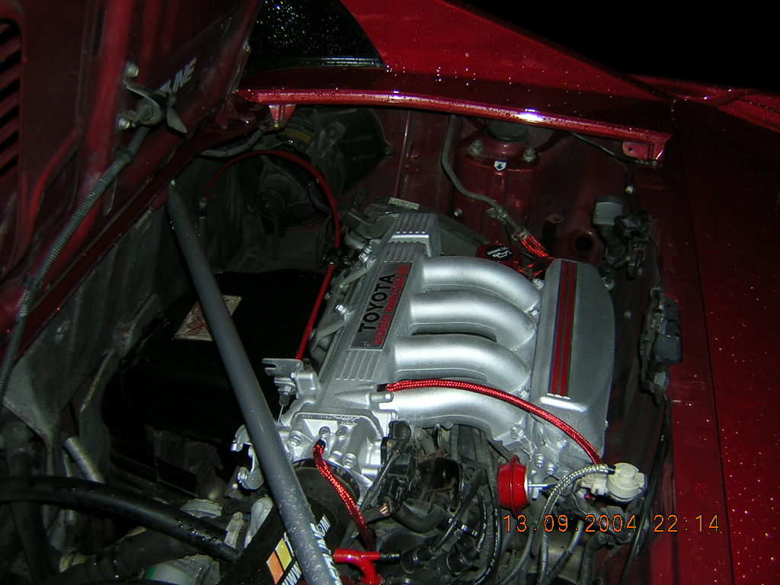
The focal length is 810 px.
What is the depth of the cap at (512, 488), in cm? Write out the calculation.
Edge pixels: (513, 458), (516, 512)
True size ≈ 6.5 cm
Size in pixels = √((516 − 513)² + (512 − 458)²) = 54 px
Distance from the camera = focal length × true size ÷ size in pixels = 810 × 6.5 ÷ 54 = 97.5 cm
